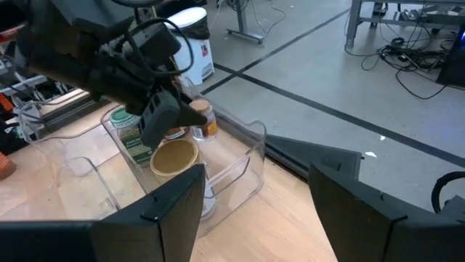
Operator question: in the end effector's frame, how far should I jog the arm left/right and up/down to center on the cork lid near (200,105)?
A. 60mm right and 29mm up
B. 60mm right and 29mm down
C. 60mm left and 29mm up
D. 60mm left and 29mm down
D
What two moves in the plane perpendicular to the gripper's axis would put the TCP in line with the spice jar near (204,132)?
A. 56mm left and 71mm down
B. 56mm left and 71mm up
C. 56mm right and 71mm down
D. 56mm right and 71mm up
A
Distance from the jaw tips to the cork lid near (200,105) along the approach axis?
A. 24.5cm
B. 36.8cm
A
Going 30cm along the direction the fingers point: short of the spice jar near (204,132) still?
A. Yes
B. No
B
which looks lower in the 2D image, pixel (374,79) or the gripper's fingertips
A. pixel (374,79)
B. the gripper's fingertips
B
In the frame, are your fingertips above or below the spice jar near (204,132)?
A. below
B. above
A
